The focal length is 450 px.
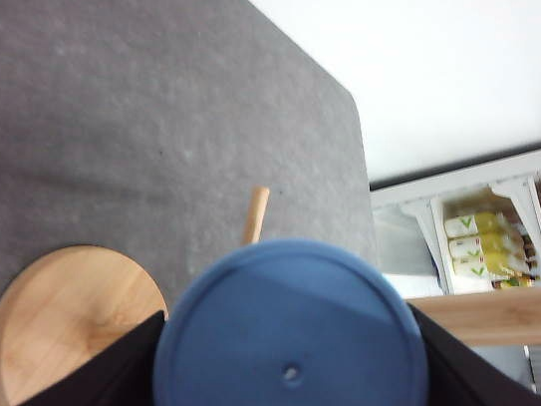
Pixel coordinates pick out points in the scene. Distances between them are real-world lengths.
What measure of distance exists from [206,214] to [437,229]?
4.171 ft

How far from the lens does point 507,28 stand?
2.701 ft

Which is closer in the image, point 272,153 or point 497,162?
point 272,153

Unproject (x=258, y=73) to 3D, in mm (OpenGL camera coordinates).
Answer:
(-17, 190, -670)

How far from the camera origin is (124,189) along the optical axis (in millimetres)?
417

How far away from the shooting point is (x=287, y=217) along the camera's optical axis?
653 millimetres

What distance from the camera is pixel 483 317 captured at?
0.650ft

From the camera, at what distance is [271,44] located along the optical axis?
0.72m

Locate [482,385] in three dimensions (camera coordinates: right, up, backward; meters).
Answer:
(0.039, -0.034, -0.083)

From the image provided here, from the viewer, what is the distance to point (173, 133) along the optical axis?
1.606 ft

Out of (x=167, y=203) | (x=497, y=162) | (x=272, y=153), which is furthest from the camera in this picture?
(x=497, y=162)

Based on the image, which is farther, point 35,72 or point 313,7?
point 313,7

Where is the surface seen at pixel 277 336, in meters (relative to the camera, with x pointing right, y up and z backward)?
(0.001, -0.028, -0.093)

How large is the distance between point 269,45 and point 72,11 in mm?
362

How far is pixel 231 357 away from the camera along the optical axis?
0.300ft

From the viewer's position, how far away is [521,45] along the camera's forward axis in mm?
880

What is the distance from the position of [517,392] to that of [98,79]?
42.0cm

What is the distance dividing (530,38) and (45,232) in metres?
0.90

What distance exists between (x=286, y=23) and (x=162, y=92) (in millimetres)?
354

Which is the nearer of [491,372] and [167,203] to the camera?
[491,372]

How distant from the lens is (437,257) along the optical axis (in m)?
1.57

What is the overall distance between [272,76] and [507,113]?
783 mm

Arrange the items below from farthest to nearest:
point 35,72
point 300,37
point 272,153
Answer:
point 300,37 > point 272,153 > point 35,72
